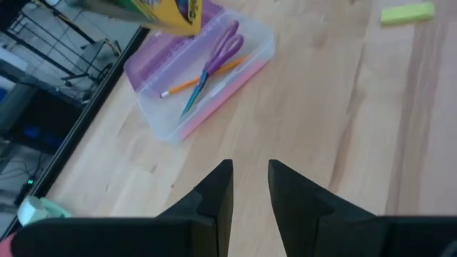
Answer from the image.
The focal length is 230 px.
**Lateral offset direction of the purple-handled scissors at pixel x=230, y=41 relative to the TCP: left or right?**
left

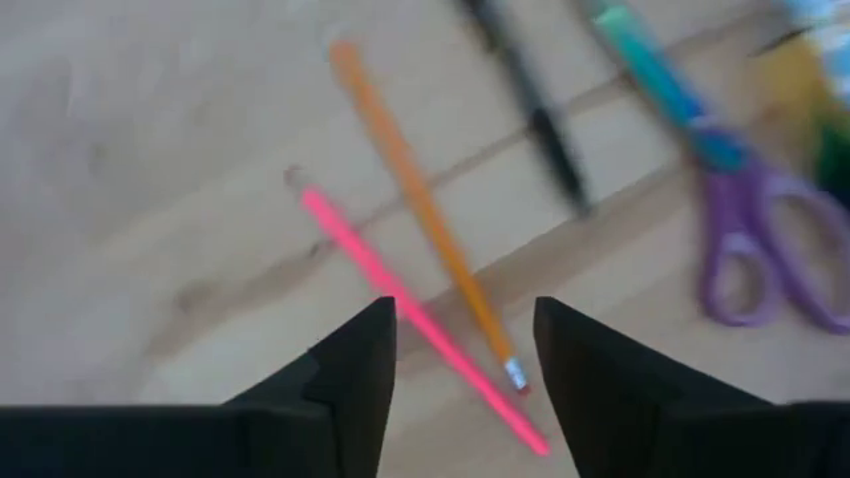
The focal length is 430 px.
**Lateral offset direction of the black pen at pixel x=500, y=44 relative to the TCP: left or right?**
right

